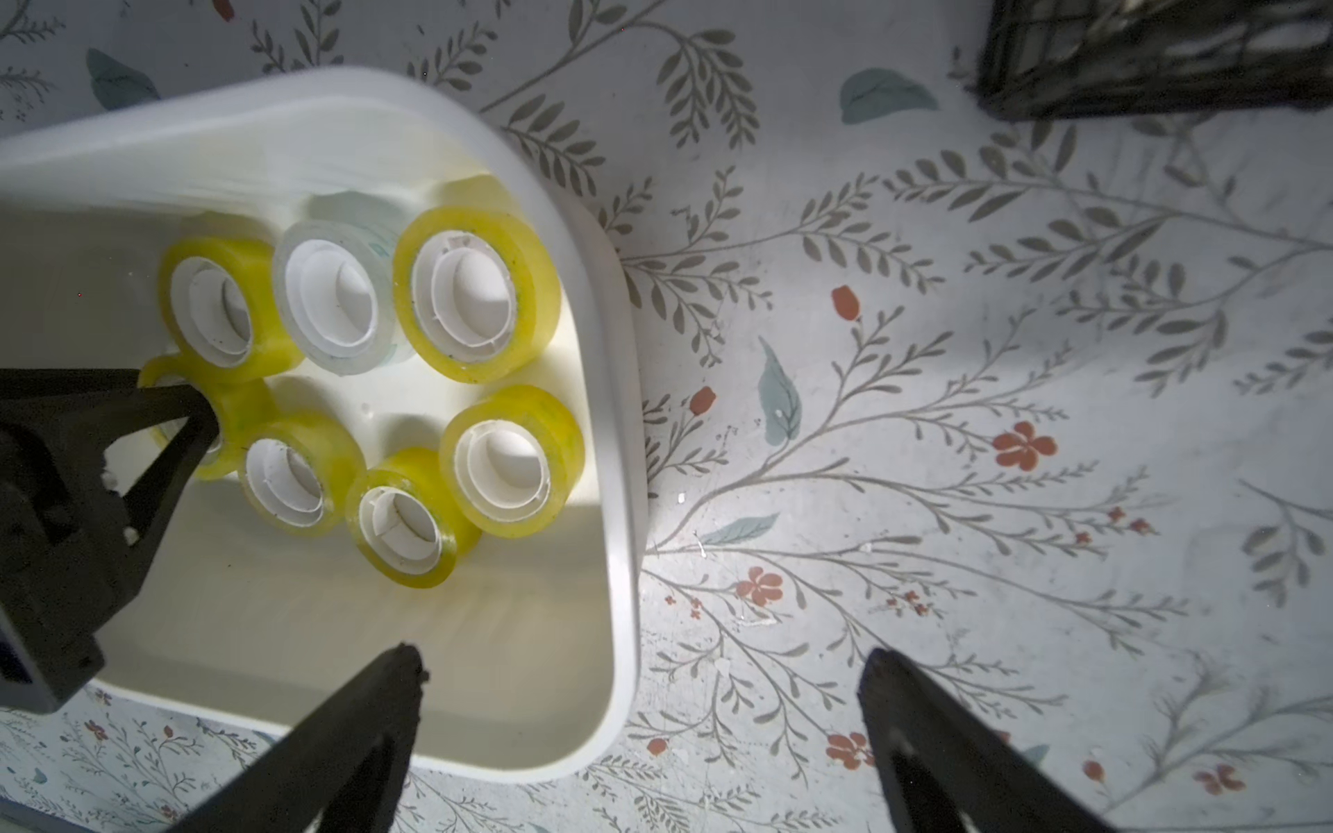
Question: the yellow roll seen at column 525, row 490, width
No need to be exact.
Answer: approx. 0.05 m

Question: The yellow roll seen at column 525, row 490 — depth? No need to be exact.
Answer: approx. 0.17 m

